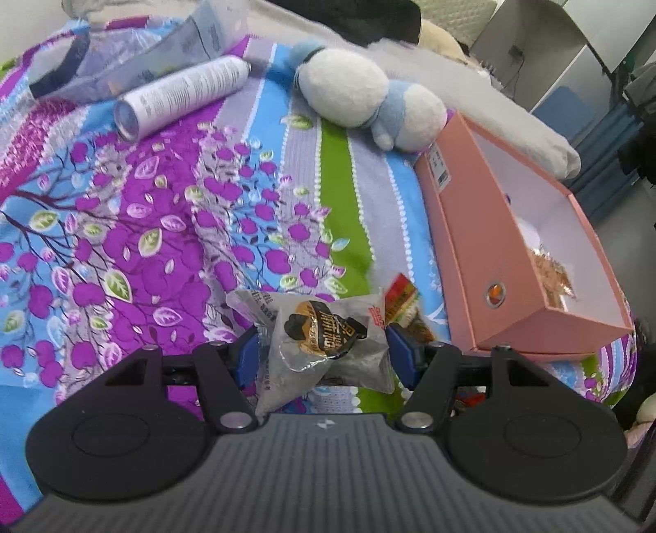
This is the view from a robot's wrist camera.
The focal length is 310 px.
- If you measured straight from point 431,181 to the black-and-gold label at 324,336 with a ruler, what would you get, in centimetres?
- 33.5 centimetres.
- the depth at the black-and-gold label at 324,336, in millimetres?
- 135 millimetres.
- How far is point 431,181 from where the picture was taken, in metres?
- 0.401 metres.
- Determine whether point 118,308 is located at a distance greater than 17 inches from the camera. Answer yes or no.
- No.
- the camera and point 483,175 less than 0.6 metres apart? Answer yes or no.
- Yes.
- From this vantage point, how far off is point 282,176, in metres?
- 0.341 metres.
